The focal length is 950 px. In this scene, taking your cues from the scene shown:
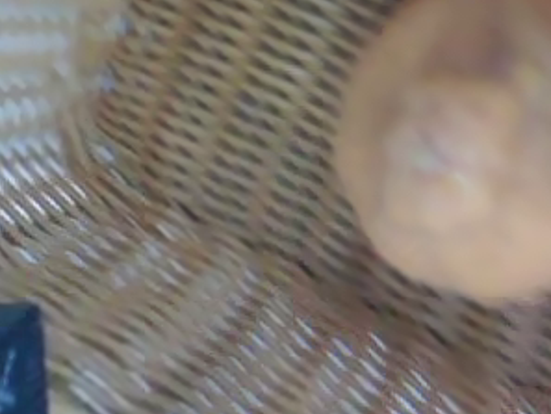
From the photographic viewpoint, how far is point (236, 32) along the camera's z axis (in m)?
0.271

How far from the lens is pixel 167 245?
0.280 m

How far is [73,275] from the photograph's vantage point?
26.3 centimetres

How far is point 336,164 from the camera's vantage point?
0.257 meters

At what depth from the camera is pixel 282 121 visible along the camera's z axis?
0.270m

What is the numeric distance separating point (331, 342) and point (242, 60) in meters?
0.083

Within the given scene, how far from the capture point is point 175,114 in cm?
28.2

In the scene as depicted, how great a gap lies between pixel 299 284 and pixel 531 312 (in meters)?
0.066

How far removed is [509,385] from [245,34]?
12.2cm

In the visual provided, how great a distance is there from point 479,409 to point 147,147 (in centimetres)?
12.1

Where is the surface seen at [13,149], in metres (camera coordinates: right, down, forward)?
(-0.074, -0.017, 0.282)

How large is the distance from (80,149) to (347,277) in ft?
0.297

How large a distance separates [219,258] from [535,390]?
0.095 m

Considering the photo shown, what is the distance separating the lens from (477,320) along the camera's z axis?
0.844 feet

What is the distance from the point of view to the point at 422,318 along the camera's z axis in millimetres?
264

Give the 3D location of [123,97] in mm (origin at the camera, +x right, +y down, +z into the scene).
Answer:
(-45, -33, 288)

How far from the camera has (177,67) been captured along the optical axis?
0.280m

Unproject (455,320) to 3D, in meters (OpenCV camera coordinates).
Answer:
(0.049, 0.031, 0.260)
